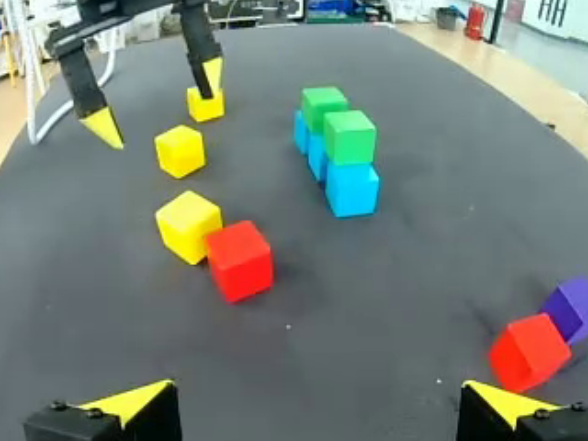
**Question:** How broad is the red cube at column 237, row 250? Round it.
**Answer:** 3cm

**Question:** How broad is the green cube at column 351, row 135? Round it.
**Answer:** 3cm

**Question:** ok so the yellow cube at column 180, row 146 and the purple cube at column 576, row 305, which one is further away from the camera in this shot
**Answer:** the yellow cube

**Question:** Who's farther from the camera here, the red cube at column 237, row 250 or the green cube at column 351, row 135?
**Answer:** the green cube

